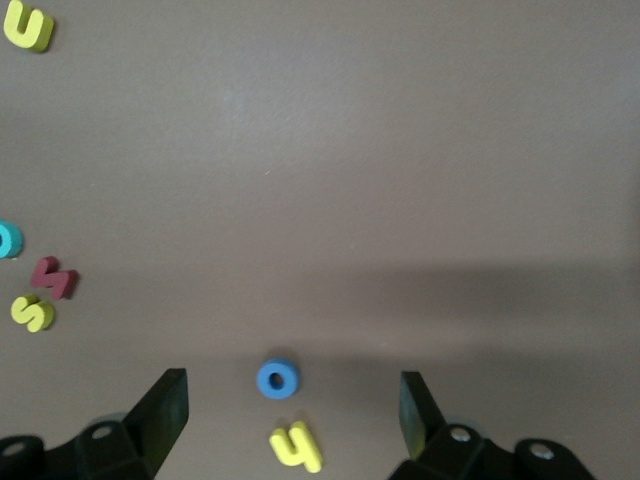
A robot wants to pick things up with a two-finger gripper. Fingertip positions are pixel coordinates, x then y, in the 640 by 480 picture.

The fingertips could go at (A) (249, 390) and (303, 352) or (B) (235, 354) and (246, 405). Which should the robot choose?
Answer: A

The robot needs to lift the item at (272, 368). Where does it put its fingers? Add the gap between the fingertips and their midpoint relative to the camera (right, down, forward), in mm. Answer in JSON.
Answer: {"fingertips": [[247, 358], [312, 393]], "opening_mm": 47, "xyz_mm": [-27, 86, 249]}

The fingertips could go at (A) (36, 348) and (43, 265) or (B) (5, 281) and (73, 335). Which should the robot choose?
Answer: B

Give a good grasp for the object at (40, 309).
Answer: [[10, 297], [65, 326]]

